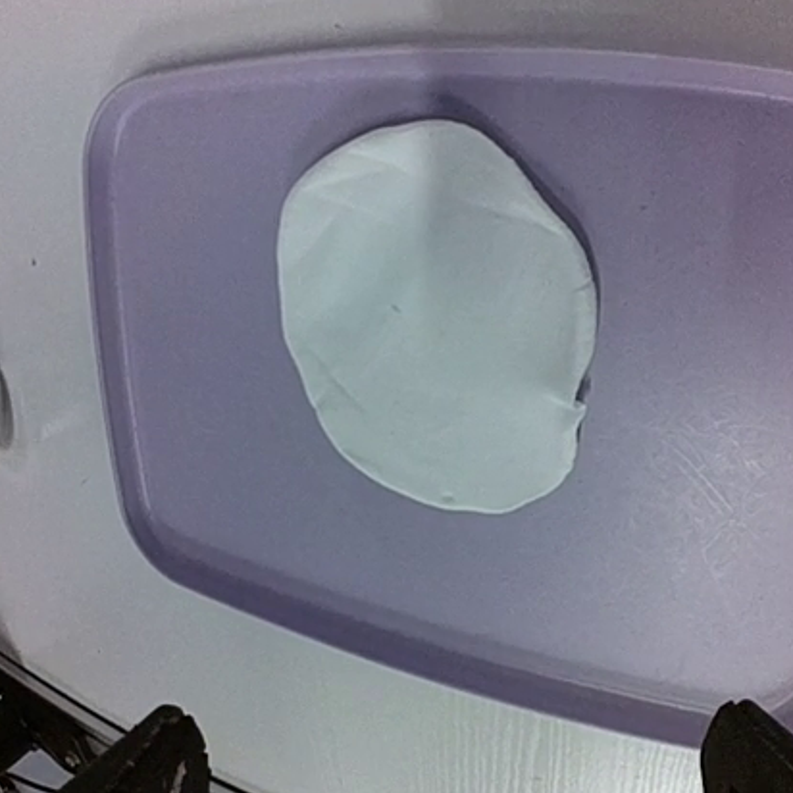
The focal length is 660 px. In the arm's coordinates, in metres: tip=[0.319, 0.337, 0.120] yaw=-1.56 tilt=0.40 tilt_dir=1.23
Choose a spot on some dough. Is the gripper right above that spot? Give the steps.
Dough: pixel (439, 291)
Spot straight below the gripper: (612, 458)
Error right in the picture ≈ -0.055 m
Error up in the picture ≈ 0.049 m
Picture right, in the arm's axes = (cos(yaw), sin(yaw)) = (cos(-1.56), sin(-1.56)) = (0.011, -1.000)
Picture up, in the arm's axes = (-sin(yaw), cos(yaw)) = (1.000, 0.011)
Move = error right × picture right + error up × picture up = -0.055 × (0.011, -1.000) + 0.049 × (1.000, 0.011) = (0.048, 0.056) m
Target = tip + move = (0.319, 0.337) + (0.048, 0.056) = (0.367, 0.393) m
Length of the move = √(0.048² + 0.056²) = 0.074 m
Lined up (within 0.02 m)? 0.074 ≥ 0.02, so no
